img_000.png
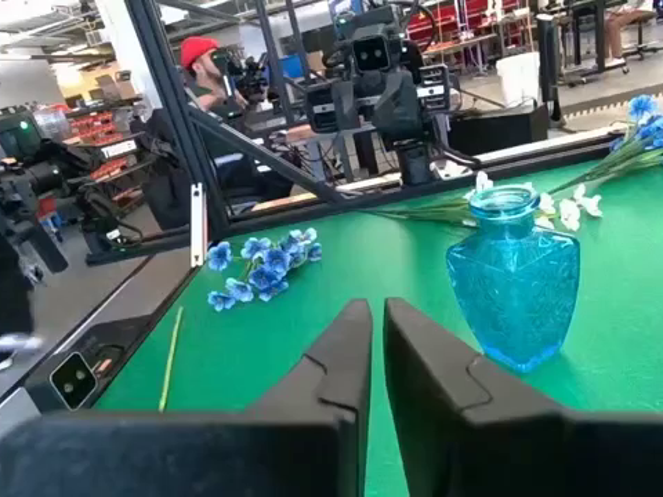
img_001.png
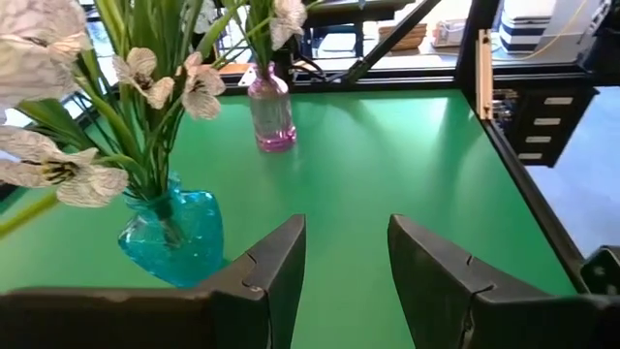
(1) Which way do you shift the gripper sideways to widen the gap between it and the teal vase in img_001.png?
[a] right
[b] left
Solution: a
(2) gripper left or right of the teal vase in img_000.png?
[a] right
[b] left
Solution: b
